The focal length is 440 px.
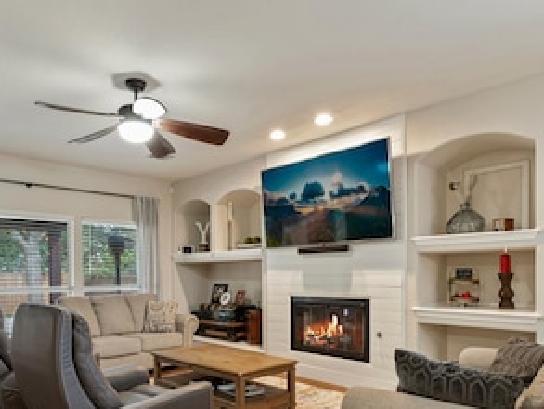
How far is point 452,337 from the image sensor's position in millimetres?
4554

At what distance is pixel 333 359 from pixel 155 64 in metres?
3.37

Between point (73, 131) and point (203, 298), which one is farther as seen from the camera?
point (203, 298)

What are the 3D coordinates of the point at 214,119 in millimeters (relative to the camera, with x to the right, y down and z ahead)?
(-596, -773, 4461)

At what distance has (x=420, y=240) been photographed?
169 inches

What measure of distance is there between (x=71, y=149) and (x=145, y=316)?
2.26 m

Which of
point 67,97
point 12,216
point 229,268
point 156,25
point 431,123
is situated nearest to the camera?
point 156,25

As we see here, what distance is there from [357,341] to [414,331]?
603 mm

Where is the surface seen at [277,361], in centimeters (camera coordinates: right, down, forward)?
(3, 133, 356)

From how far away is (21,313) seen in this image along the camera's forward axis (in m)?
2.00

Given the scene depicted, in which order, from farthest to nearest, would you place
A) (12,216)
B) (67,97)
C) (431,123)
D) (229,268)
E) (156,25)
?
(229,268) > (12,216) > (431,123) > (67,97) > (156,25)

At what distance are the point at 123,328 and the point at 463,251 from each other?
392cm

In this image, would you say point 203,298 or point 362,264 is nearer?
point 362,264

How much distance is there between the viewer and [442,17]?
297 cm

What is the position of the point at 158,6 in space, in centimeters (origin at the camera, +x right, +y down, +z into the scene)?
(-66, -107, 262)

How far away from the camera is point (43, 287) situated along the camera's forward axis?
5444 mm

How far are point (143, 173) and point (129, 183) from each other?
26 cm

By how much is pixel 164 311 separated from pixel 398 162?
128 inches

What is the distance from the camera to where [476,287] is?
4560 mm

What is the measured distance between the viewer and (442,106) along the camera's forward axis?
438 cm

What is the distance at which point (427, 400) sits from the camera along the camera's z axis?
182cm

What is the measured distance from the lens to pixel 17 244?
5.28m

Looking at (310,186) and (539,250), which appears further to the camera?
(310,186)
